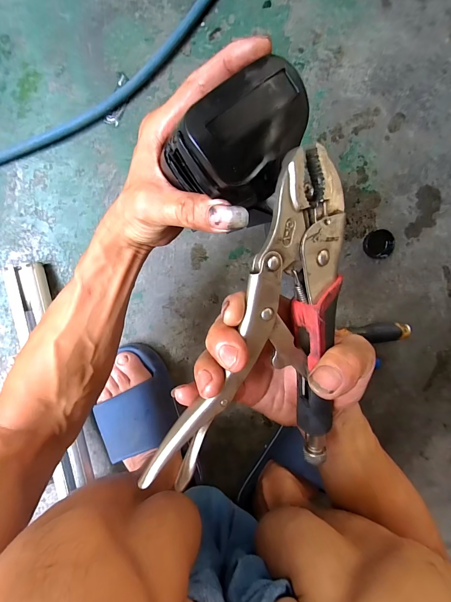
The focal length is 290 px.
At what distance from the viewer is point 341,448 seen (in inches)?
10.43

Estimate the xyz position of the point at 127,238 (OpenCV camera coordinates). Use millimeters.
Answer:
(-80, -51, 240)

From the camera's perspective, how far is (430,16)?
412mm

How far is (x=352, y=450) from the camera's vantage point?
26.6cm

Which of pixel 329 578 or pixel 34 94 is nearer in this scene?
pixel 329 578

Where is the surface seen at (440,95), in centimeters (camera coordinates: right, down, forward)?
(31.9, -30.5, 43.3)

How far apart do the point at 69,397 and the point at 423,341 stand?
539mm

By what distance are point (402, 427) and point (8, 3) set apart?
0.876 meters

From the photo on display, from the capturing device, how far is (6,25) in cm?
39.3

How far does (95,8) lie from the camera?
39.3 centimetres

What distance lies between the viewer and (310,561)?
0.625ft

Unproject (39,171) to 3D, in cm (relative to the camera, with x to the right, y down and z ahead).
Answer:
(-27.2, -18.9, 42.6)

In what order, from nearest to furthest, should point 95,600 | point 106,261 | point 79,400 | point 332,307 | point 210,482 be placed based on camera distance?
point 95,600
point 332,307
point 106,261
point 79,400
point 210,482

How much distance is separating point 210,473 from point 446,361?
1.492ft

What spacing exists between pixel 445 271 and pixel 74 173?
1.985 feet

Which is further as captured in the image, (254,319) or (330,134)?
(330,134)

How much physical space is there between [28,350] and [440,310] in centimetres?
58.9

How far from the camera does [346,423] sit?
0.261 m

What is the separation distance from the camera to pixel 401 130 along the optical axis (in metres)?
0.439

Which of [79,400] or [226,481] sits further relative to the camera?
[226,481]

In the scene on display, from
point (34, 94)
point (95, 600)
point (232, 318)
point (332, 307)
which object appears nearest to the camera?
point (95, 600)

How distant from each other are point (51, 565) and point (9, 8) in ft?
1.988

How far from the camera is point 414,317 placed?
1.629 feet
